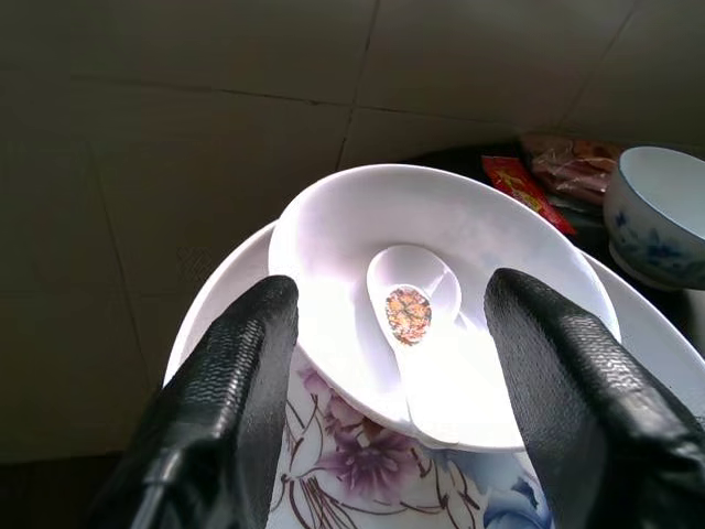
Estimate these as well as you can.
### How far back from the lens is the white shallow bowl at pixel 484,266?
(A) 0.452 m
(B) 0.212 m
B

### Tell me how far it is between the white ceramic spoon at pixel 413,315 and the spot at 353,284.
(A) 0.015 m
(B) 0.031 m
(C) 0.007 m
(D) 0.065 m
B

### Which lies at a shorter distance from the camera: the floral plate at pixel 353,468 or the white ceramic spoon at pixel 413,315?
(A) the white ceramic spoon
(B) the floral plate
B

### I'd like to know the distance between the floral plate at pixel 353,468 and the white shallow bowl at pixel 484,266.
(A) 0.065 m
(B) 0.109 m
B

### How far is the spot at 162,97 from where the picture was taken?
(A) 0.320 m
(B) 0.194 m
A

### Where along the depth axis is the spot at 673,194, counting from the camera?
(A) 0.303 m
(B) 0.661 m
A

